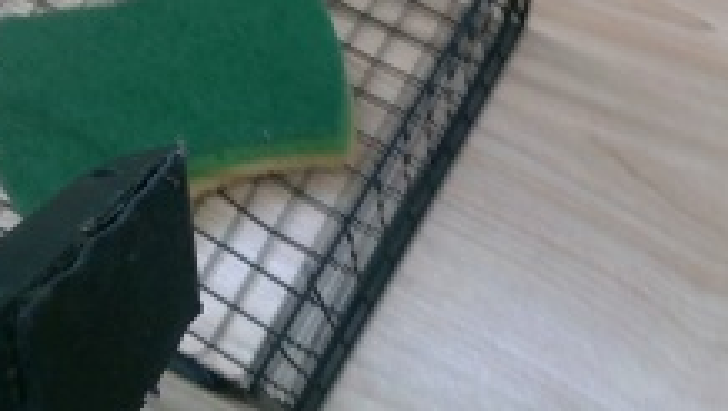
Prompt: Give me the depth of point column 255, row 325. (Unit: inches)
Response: 8.4 inches.

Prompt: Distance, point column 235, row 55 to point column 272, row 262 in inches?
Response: 2.4 inches.

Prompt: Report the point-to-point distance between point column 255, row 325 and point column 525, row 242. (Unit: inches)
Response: 3.2 inches.

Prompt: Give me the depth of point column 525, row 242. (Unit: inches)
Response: 8.4 inches.

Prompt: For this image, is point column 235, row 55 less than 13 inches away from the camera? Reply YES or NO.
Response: YES.

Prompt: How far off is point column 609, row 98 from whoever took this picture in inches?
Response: 8.9 inches.

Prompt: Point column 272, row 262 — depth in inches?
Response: 8.6 inches.

